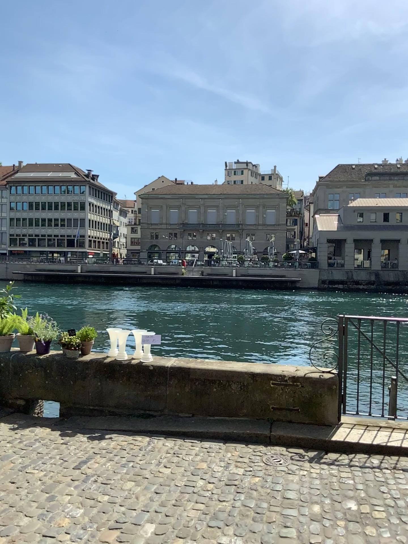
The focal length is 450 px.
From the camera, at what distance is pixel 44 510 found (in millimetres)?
2797

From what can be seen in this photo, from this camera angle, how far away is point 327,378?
4379 millimetres

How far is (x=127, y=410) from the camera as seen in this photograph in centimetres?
472

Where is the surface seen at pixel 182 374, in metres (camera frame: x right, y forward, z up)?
(-0.23, 4.65, -1.06)

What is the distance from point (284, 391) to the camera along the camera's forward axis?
4426 mm

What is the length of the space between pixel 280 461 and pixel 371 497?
30.4 inches

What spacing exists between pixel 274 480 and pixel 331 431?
1.19m

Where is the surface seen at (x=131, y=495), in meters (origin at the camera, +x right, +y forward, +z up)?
(-0.49, 3.04, -1.51)

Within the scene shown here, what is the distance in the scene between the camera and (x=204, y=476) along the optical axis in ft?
10.9

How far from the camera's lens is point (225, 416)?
14.8 feet

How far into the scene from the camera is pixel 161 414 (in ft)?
15.3

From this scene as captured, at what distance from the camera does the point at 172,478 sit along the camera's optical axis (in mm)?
3297

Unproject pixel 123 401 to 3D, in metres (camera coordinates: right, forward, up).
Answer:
(-0.85, 4.74, -1.37)

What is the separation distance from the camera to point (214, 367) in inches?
181
